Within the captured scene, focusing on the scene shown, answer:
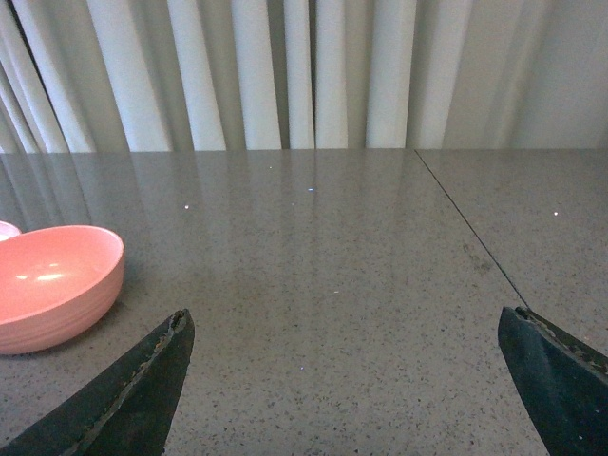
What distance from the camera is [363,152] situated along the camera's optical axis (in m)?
0.69

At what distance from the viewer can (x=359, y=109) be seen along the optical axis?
71.2cm

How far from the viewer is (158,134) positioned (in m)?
0.71

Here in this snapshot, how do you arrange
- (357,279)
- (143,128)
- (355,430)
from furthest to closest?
(143,128) > (357,279) > (355,430)

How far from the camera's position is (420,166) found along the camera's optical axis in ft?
2.07

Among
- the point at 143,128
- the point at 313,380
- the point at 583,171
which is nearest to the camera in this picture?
the point at 313,380

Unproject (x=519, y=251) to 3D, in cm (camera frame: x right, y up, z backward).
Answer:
(23.4, -2.0, -40.9)

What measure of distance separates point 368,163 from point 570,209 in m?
0.30

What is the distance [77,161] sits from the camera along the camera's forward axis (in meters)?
0.67

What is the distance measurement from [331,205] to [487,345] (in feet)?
0.90

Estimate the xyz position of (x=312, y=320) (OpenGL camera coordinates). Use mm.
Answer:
(6, -75, -322)

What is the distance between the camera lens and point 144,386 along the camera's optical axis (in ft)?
0.25

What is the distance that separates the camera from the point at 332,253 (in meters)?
0.41

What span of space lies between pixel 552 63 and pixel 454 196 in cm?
35.6

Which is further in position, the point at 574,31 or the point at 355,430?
the point at 574,31

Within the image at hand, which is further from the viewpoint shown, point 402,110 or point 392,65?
point 402,110

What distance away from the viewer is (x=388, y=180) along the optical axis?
58.3 cm

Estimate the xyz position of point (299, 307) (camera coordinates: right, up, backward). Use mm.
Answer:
(-4, -66, -337)

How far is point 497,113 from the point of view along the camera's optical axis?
0.71 metres

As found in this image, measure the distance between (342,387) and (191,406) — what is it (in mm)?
104

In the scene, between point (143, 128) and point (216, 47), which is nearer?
point (216, 47)

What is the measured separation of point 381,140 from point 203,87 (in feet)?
1.10

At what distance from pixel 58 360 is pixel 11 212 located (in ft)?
1.09
